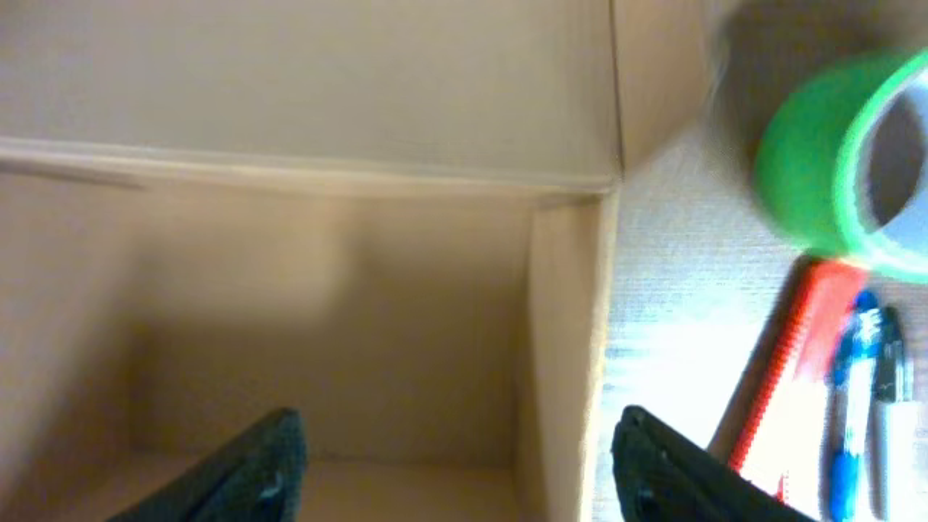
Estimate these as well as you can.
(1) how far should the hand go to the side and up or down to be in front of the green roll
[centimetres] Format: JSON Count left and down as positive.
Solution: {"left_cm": -13.9, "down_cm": -3.3}
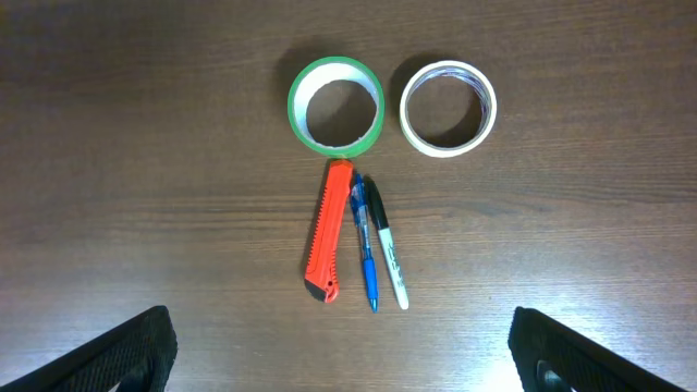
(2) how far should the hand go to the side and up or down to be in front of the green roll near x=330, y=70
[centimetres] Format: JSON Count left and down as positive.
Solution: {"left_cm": 1.6, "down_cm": -3.9}
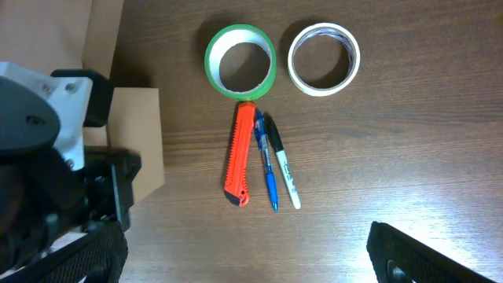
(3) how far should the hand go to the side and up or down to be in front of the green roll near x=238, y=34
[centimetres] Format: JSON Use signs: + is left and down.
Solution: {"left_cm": 1.6, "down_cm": -6.0}
